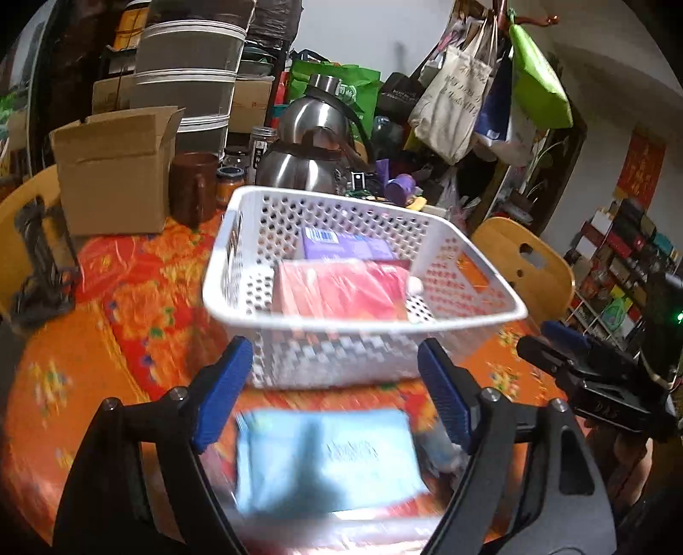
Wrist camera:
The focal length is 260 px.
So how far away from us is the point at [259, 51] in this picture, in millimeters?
Approx. 624 millimeters
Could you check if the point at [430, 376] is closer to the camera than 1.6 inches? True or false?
False
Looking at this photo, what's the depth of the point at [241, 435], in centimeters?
Approx. 17.1 centimeters
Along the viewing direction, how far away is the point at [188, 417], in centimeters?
Approx. 5.9 centimeters
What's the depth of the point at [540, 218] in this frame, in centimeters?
Approx. 227.2 centimeters
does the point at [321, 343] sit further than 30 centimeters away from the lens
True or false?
False
